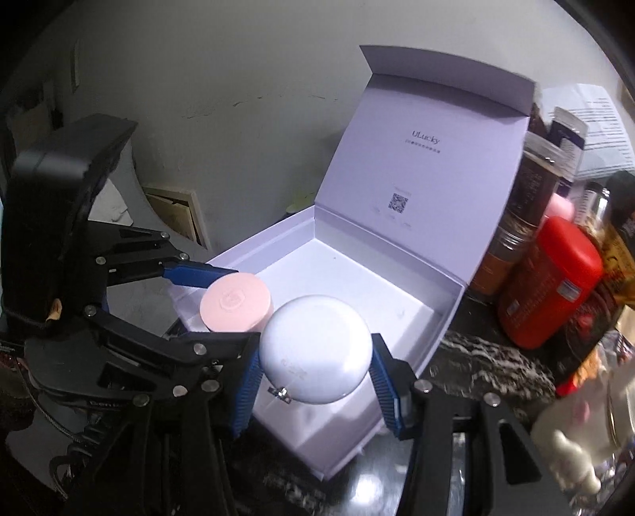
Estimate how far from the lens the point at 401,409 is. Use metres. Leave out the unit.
0.067

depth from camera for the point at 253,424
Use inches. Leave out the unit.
7.1

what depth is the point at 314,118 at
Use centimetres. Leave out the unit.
40.0

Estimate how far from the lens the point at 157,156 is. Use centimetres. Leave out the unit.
67.8

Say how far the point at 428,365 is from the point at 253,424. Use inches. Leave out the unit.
7.1

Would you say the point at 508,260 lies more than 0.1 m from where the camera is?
yes

